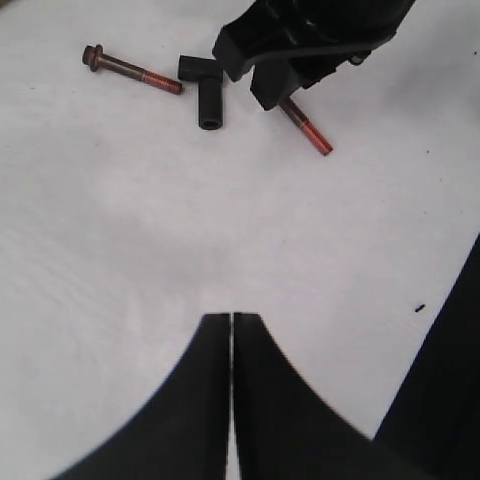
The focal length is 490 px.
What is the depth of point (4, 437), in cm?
30.2
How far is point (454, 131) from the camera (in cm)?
38.2
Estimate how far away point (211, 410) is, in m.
0.076
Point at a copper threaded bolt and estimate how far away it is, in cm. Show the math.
Position in the image: (93, 57)
Edges: (84, 53), (170, 92)
Span in pixels = sqrt((170 - 84)^2 + (92 - 53)^2) = 94 px
True span: about 6.7 cm
Distance = focal length * true span / span in pixels = 490 * 6.7 / 94 = 34.9 cm
